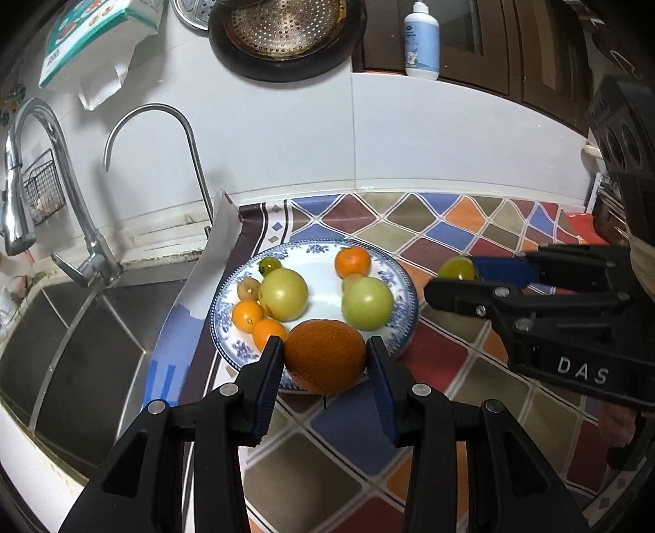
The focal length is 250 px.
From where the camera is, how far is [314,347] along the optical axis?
0.102m

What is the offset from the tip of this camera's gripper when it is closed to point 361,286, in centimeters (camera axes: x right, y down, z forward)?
(3.2, -2.8, 8.5)

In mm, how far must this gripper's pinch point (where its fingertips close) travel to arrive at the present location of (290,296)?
96

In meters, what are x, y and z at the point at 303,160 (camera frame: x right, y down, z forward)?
(-0.033, -0.186, 0.364)

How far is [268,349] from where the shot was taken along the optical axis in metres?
0.104

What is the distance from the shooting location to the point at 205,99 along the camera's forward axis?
0.917 feet

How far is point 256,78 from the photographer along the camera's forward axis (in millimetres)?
267

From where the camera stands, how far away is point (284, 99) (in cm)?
29.8

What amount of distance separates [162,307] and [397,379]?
336 mm

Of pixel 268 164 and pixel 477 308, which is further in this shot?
pixel 268 164

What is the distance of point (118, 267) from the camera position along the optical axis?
1.204 ft

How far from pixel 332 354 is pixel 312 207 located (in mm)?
318

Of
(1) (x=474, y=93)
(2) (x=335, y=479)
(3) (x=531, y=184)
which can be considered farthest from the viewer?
(3) (x=531, y=184)

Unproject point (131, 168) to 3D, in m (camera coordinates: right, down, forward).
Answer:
(-0.353, -0.201, 0.326)

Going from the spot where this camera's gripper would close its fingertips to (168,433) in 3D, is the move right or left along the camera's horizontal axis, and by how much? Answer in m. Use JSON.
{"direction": "left", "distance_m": 0.047}

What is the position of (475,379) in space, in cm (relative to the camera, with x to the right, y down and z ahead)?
(13.0, 8.6, 17.6)

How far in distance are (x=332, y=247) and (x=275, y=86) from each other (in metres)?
0.255

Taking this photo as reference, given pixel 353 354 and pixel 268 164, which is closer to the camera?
pixel 353 354

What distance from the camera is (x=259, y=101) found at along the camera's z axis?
29.5 cm

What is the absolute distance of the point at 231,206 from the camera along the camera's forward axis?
35.3 cm

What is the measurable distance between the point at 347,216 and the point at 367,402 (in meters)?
0.292

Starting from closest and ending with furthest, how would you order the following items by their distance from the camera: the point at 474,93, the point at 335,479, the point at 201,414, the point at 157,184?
1. the point at 201,414
2. the point at 335,479
3. the point at 474,93
4. the point at 157,184

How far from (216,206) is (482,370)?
36.7 cm

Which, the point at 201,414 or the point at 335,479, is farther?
the point at 335,479

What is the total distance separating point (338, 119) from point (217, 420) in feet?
1.275

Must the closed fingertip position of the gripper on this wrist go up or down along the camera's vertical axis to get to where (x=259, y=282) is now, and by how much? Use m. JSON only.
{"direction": "up", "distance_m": 0.030}

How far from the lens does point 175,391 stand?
0.638 feet
